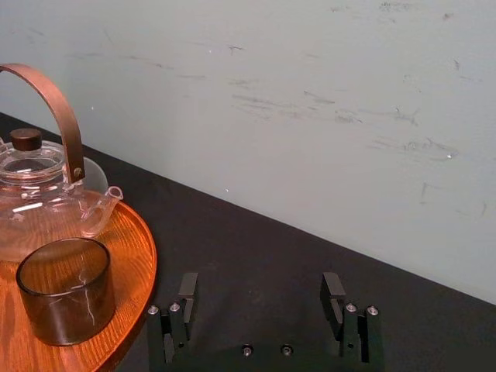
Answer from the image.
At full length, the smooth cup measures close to 8.6 centimetres.
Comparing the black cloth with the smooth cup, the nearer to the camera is the smooth cup.
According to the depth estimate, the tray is 36.5 centimetres from the camera.
